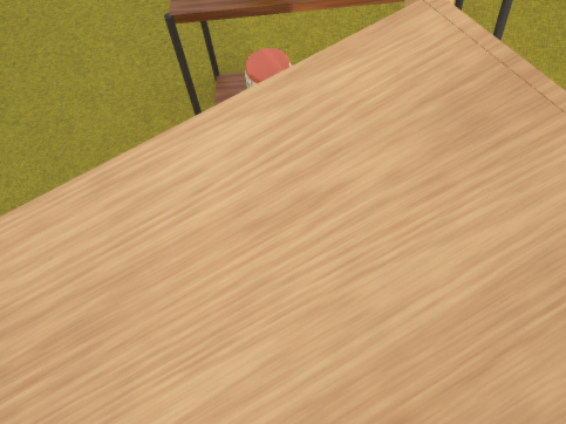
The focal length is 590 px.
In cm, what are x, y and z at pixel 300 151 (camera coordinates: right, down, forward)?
(0.7, -2.7, 26.2)

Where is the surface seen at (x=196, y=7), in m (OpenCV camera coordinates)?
(-0.116, -0.275, 0.765)

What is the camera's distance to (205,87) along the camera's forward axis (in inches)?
44.79

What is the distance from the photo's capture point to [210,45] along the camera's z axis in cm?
105.8

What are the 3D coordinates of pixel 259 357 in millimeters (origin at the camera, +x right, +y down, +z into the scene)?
(-9, 53, 217)

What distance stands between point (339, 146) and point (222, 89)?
88.5 centimetres

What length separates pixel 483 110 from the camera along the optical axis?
265mm

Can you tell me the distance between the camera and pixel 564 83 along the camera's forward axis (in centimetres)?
106.9

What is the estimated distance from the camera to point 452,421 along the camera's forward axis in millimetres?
202

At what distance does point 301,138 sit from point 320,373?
0.104m

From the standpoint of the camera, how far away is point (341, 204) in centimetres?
24.7

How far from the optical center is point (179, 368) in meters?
0.217

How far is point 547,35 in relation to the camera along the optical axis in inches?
44.45

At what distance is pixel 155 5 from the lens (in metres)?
1.279
